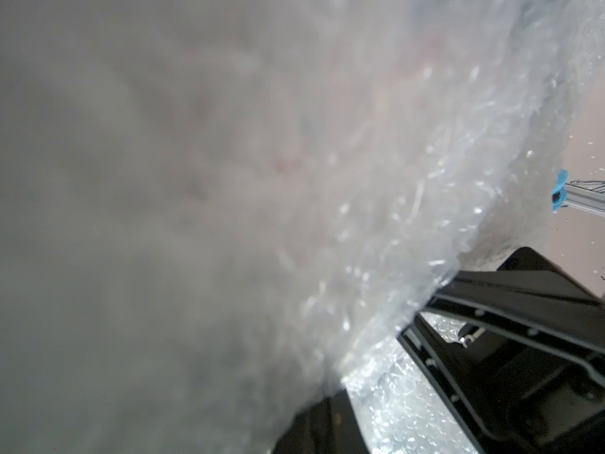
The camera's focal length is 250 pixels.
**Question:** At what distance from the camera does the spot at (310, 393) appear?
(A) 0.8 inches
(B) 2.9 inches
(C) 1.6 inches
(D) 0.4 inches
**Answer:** B

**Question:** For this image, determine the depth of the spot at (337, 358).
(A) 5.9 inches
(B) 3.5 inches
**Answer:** B

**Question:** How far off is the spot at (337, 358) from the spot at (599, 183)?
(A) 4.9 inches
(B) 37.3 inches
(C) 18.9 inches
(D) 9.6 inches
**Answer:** B

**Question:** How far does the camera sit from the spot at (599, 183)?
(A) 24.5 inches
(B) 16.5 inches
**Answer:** A

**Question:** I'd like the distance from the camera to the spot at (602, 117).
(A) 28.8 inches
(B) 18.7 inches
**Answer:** B

